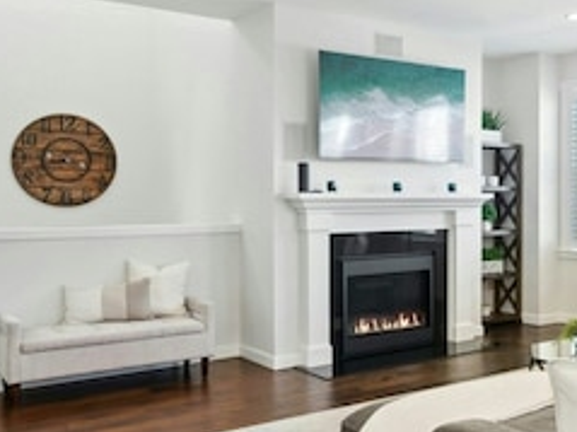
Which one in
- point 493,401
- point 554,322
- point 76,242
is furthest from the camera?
point 554,322

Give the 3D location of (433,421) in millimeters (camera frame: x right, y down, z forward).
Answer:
(487, 686, 2471)

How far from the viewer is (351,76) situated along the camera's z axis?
18.9 feet

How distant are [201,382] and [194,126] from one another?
2.48 meters

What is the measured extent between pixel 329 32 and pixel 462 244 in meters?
2.10

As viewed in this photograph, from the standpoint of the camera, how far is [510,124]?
7358 mm

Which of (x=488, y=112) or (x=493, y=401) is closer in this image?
(x=493, y=401)

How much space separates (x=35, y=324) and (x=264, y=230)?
1.63m

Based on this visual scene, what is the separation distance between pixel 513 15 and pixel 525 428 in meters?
4.16

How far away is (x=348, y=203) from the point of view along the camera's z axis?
19.0 feet

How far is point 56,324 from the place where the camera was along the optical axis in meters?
5.67

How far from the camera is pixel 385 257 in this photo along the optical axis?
603cm

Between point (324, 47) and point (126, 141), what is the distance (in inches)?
88.8

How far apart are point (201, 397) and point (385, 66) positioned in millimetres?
2800

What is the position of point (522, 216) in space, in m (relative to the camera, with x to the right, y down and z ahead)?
(2.34, 0.00, 7.20)

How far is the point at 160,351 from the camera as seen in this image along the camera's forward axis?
541cm

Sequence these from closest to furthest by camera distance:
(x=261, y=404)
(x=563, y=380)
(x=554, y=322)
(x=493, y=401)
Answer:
(x=563, y=380) → (x=493, y=401) → (x=261, y=404) → (x=554, y=322)

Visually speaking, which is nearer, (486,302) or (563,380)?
(563,380)

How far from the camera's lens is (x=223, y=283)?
621cm

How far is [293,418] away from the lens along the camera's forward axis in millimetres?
4426

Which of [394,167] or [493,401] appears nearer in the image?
[493,401]

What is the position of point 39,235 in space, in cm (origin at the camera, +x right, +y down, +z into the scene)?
(-161, 13, 566)

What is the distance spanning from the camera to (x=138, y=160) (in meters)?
7.26
